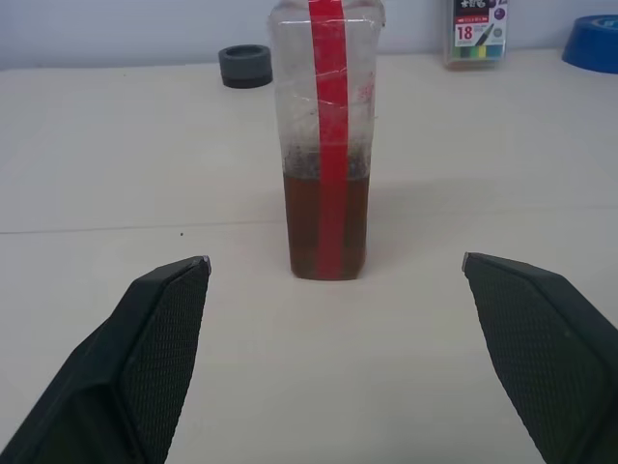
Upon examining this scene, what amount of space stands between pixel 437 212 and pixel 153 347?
22.7 cm

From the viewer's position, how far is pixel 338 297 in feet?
0.681

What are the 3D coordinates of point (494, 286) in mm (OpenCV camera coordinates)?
(43, 12, 87)

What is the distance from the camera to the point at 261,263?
0.747 feet

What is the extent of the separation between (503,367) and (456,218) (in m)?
0.183

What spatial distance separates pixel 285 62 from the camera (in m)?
0.148

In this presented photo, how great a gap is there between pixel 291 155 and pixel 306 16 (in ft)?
0.182

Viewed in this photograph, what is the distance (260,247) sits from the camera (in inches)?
9.37

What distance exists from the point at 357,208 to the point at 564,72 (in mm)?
463

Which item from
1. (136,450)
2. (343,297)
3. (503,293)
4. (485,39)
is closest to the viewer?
(136,450)

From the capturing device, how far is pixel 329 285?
0.700ft

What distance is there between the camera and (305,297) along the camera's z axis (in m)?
0.208

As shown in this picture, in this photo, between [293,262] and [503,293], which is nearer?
[503,293]

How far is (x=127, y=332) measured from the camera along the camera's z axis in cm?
6.3

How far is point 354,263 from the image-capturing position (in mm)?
207

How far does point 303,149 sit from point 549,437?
13.2 centimetres

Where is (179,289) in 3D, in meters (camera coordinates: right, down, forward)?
(-0.027, 0.012, 0.081)

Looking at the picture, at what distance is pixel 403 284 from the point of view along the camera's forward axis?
0.212 meters

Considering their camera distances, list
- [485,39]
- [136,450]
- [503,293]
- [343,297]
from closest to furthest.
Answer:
1. [136,450]
2. [503,293]
3. [343,297]
4. [485,39]

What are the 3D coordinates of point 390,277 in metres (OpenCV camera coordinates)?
(0.046, 0.025, 0.216)

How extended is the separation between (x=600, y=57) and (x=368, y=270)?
469mm

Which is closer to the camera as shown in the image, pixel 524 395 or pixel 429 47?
pixel 524 395

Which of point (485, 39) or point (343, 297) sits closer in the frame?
point (343, 297)
